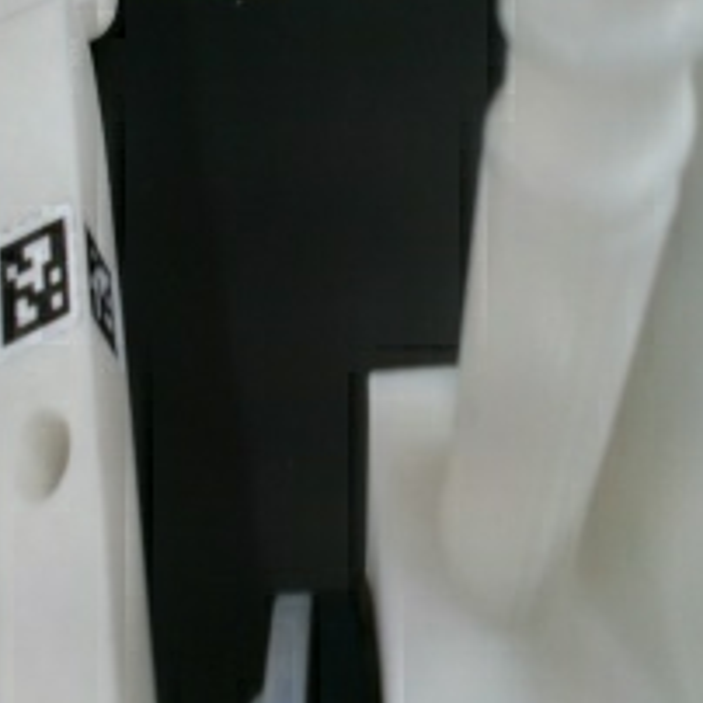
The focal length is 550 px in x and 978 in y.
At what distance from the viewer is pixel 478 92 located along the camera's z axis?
0.214 m

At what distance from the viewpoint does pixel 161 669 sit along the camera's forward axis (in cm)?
16.5

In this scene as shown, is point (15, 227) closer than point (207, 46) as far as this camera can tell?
Yes

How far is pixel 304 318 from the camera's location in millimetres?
192

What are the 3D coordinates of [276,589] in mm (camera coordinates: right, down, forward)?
(-23, 41, 170)

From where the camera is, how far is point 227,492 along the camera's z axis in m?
0.178

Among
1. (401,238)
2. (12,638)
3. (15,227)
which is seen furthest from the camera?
(401,238)

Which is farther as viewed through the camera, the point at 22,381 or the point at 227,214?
the point at 227,214

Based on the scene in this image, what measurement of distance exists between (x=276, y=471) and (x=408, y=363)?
49 mm

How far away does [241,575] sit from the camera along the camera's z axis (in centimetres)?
17.1

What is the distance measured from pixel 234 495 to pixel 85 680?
0.054 metres

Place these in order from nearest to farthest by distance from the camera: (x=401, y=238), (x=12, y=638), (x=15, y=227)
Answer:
(x=12, y=638) < (x=15, y=227) < (x=401, y=238)

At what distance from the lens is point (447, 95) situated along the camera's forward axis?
0.702 feet

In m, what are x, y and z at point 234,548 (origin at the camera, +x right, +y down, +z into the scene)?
(-0.037, 0.035, 0.174)

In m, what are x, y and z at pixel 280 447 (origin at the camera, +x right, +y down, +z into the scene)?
(-0.024, 0.018, 0.181)

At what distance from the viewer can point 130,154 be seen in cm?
20.9

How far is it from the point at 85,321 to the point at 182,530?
0.152 ft

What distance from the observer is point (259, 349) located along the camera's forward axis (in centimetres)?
18.9

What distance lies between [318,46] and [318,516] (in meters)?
0.108

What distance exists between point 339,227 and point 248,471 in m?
0.060

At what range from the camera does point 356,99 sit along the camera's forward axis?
0.214 metres

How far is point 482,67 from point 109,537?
16.3 cm
